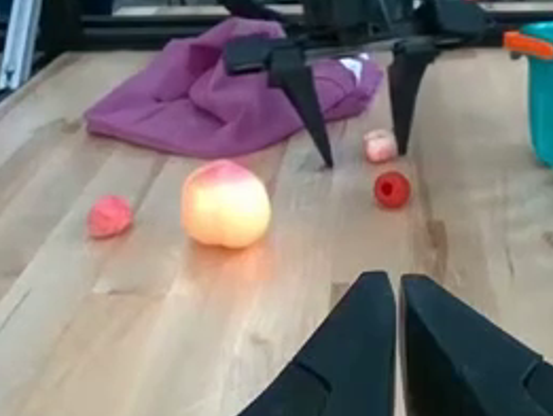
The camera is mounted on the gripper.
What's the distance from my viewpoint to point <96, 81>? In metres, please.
~0.688 metres.
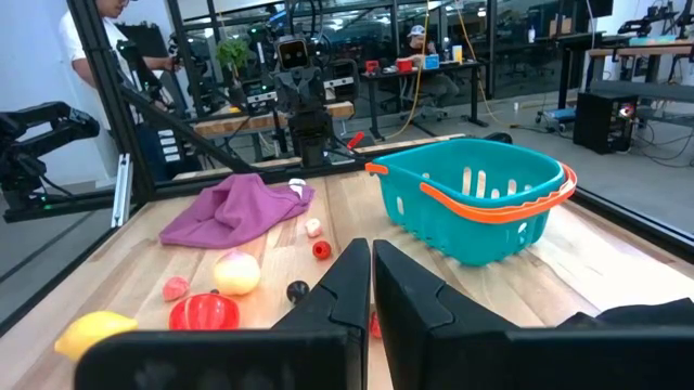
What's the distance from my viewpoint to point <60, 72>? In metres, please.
~2.880 metres.
